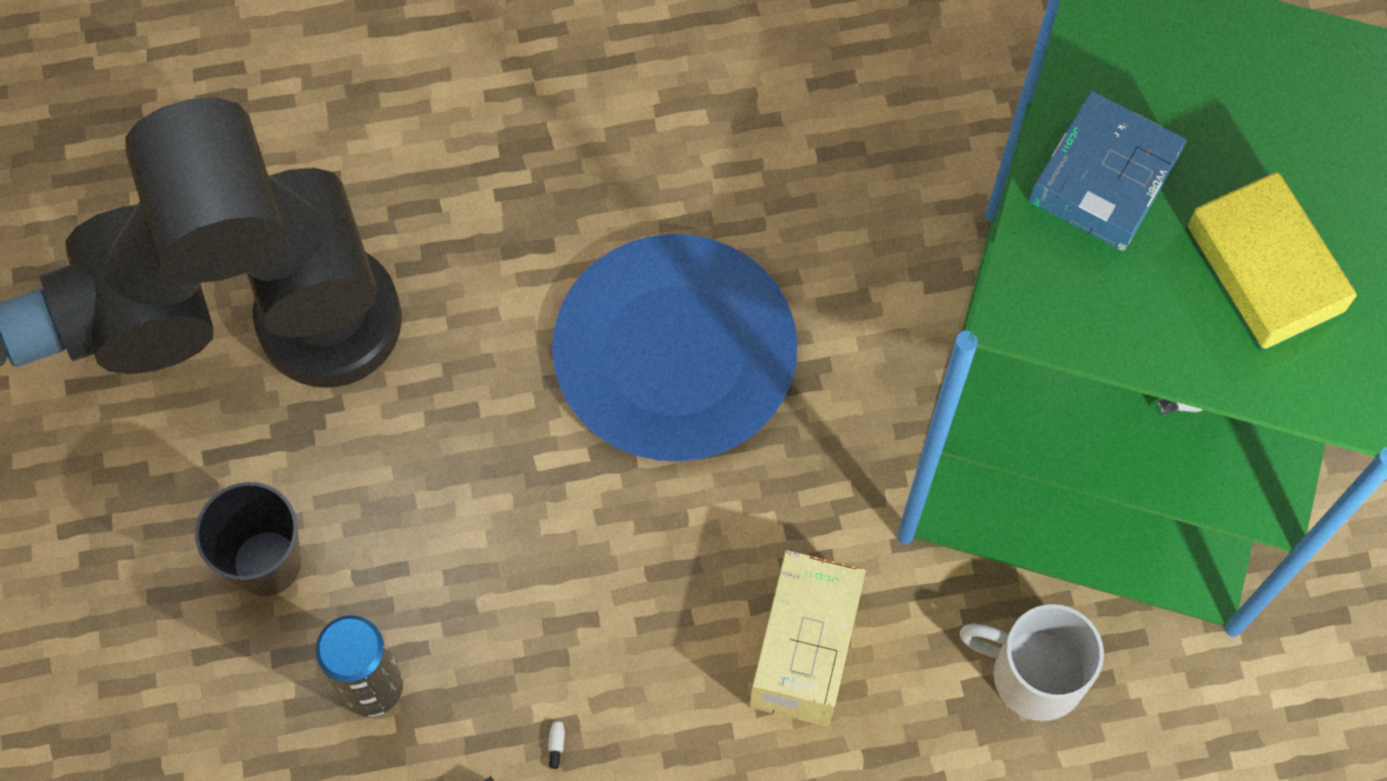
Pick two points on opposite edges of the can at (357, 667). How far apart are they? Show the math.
True span ≈ 5.1 cm
Edge pixels: (332, 684), (388, 647)
Span in the image = √((388 − 332)² + (684 − 647)²) = 67 px
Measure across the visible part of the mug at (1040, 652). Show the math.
True span ≈ 9.2 cm
Edge pixels: (995, 683), (1088, 620)
Span in the image = √((1088 − 995)² + (683 − 620)²) = 112 px
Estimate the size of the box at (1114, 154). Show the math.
True span ≈ 8.8 cm
Edge pixels: (1076, 226), (1137, 114)
Span in the image = √((1137 − 1076)² + (226 − 114)²) = 128 px
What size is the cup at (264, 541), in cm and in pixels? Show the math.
True span ≈ 9.1 cm
Edge pixels: (205, 505), (300, 564)
Span in the image = √((300 − 205)² + (564 − 505)²) = 112 px
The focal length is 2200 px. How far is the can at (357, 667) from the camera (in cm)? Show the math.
Depth = focal length × true span / span in the image = 2200 × 5.1 / 67 = 167.5 cm
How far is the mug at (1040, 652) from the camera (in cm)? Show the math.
Depth = focal length × true span / span in the image = 2200 × 9.2 / 112 = 180.7 cm
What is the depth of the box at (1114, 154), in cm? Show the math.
Depth = focal length × true span / span in the image = 2200 × 8.8 / 128 = 151.2 cm
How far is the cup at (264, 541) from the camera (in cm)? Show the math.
Depth = focal length × true span / span in the image = 2200 × 9.1 / 112 = 178.8 cm
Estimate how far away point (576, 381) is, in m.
1.912
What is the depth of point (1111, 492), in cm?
165.4
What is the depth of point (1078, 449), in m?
1.666
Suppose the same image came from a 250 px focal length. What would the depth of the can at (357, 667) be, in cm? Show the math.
Depth = focal length × true span / span in the image = 250 × 5.1 / 67 = 19.0 cm
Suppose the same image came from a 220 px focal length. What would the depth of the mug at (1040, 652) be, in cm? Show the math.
Depth = focal length × true span / span in the image = 220 × 9.2 / 112 = 18.1 cm
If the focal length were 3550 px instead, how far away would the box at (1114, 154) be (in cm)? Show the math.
Depth = focal length × true span / span in the image = 3550 × 8.8 / 128 = 244.1 cm
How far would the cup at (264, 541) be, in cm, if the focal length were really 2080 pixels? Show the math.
Depth = focal length × true span / span in the image = 2080 × 9.1 / 112 = 169.0 cm
